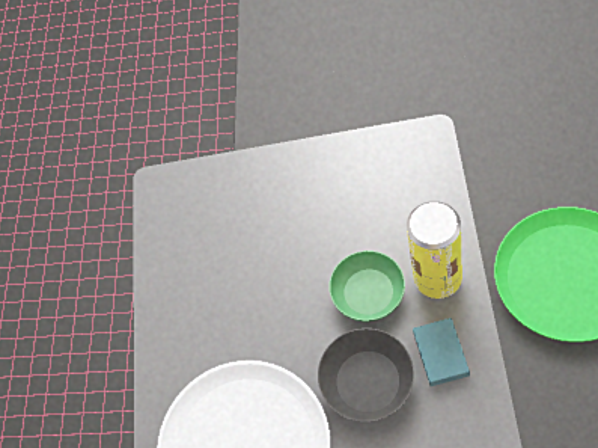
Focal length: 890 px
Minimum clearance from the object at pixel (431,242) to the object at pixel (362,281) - 1.0 cm
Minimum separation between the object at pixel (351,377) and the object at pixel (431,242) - 6.6 cm
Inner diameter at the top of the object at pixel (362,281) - 8.1 cm
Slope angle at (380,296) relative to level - 0 deg
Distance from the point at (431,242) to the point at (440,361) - 14.4 cm
